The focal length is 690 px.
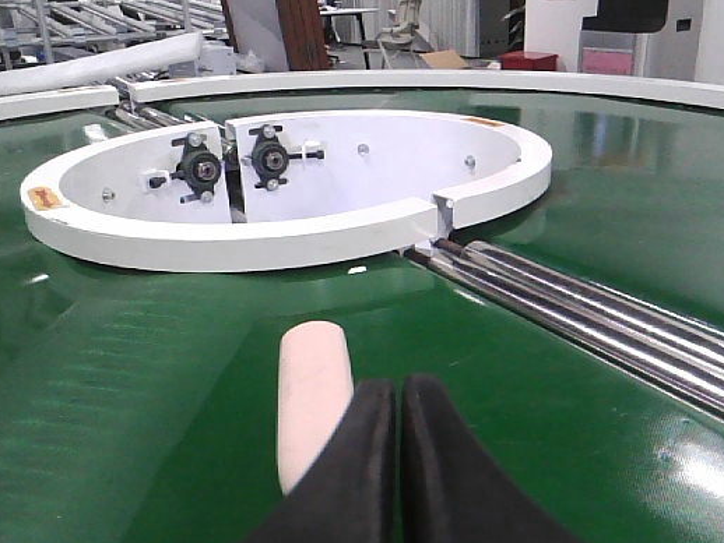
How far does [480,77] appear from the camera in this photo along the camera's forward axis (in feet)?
5.258

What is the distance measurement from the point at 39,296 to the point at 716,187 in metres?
0.740

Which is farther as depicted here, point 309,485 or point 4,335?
point 4,335

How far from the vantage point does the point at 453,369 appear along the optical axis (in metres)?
0.467

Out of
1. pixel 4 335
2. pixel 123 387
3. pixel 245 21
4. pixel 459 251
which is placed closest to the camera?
pixel 123 387

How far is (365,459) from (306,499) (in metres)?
0.011

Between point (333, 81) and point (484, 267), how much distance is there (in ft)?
3.778

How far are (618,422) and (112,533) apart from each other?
0.918 ft

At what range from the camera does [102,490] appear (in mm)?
377

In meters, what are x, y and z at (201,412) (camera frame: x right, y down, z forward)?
(-0.099, 0.087, 0.436)

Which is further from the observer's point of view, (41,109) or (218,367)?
(41,109)

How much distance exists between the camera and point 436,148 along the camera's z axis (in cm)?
108.7

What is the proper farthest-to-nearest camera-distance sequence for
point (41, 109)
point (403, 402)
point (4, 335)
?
1. point (41, 109)
2. point (4, 335)
3. point (403, 402)

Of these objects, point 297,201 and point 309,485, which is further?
point 297,201

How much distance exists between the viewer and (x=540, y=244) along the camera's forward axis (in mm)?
682

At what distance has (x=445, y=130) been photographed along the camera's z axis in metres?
1.072

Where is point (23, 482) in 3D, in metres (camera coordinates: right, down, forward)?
(-0.182, 0.114, 0.387)

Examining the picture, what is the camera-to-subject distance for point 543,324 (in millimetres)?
524

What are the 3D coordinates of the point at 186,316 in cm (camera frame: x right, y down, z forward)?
(-13.9, 3.5, 55.7)

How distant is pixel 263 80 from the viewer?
163.4cm

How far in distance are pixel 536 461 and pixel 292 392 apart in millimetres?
139

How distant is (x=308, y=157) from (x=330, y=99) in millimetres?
463

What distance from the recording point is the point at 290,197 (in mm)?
1164
